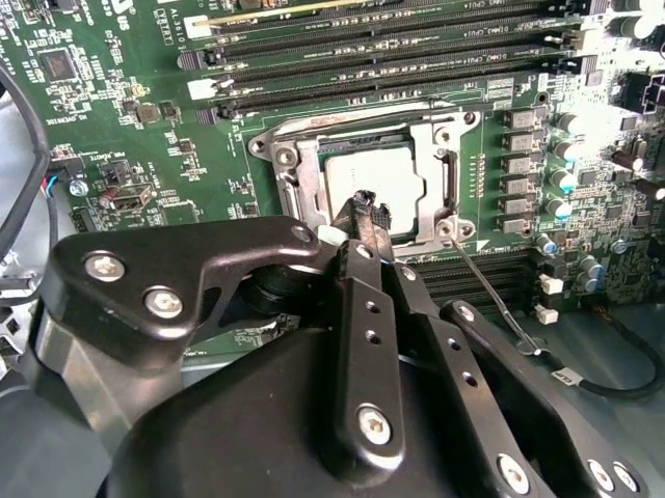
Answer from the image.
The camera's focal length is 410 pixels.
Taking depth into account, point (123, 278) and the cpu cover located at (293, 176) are 5in apart.
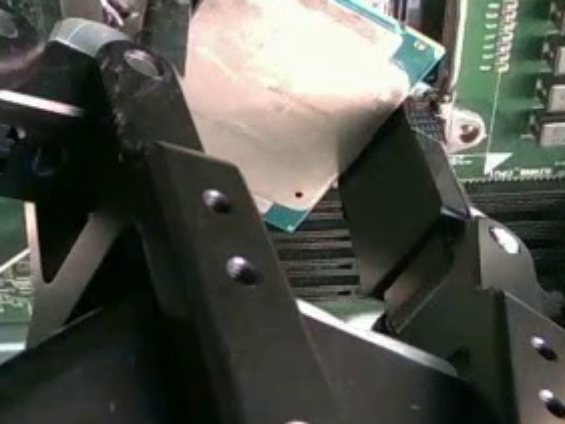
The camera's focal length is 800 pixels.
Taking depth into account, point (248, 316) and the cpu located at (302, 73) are 3in apart.
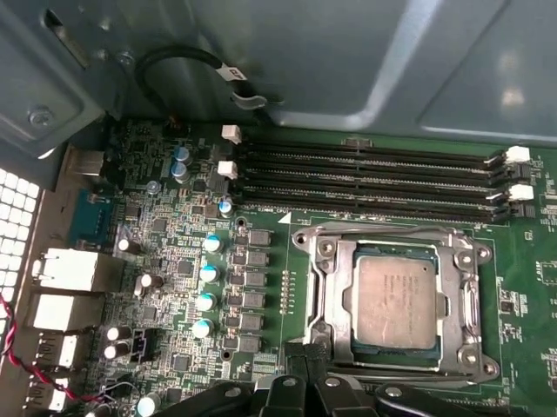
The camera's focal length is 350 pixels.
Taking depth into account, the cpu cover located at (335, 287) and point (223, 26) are 5in apart.
